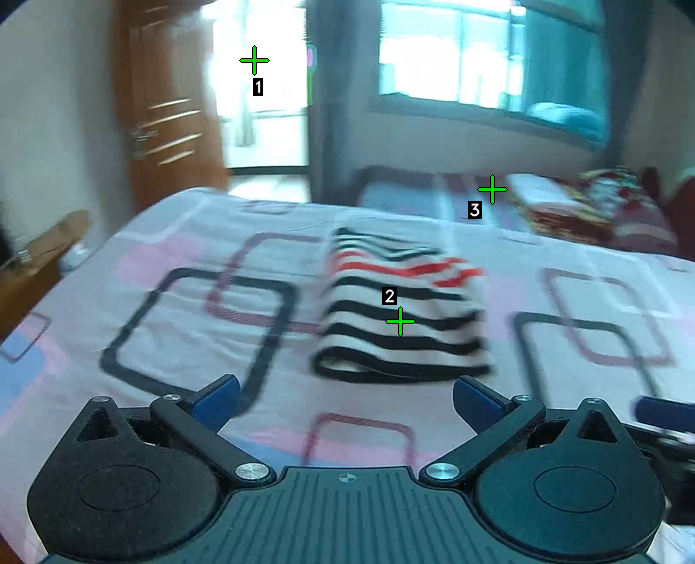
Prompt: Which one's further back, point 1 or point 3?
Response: Comparing point 1 with point 3, the object at greater depth is point 1.

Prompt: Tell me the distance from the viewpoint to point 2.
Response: Point 2 lies at roughly 0.37 meters from the camera.

